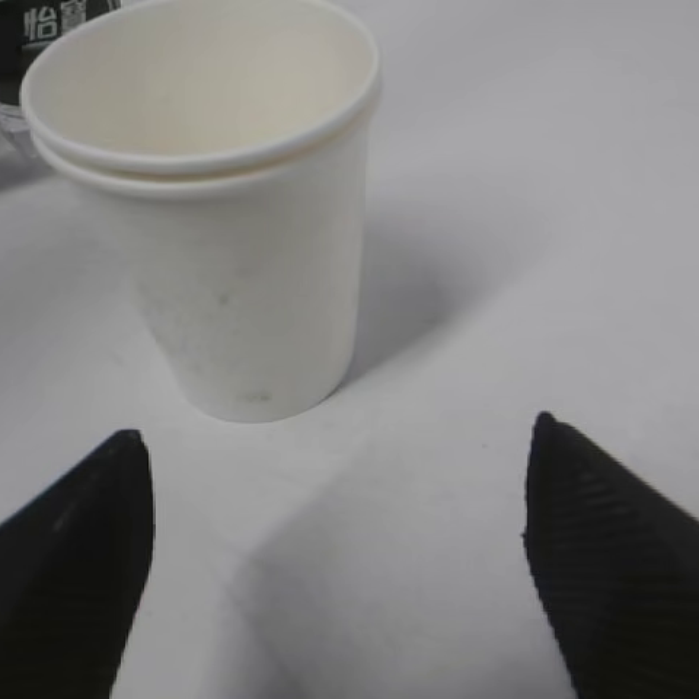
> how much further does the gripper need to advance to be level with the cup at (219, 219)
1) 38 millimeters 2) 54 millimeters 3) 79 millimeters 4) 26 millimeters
4) 26 millimeters
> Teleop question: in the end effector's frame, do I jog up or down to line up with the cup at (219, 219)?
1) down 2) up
2) up
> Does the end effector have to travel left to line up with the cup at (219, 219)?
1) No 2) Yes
2) Yes
